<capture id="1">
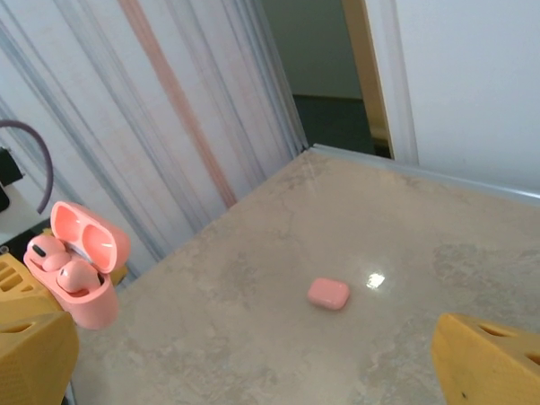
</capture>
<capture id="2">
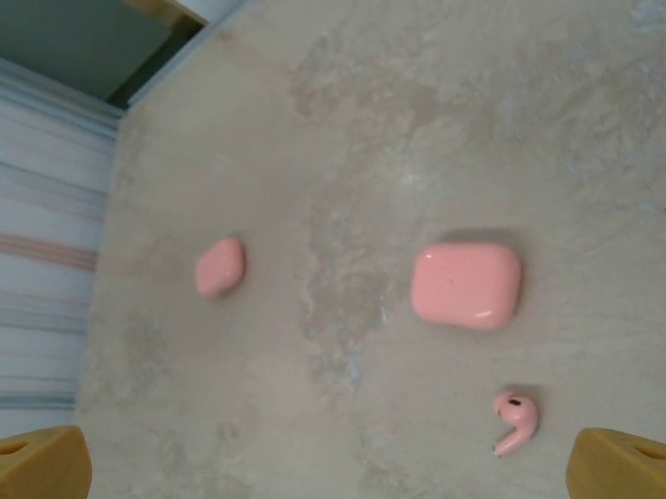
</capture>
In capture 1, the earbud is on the left.
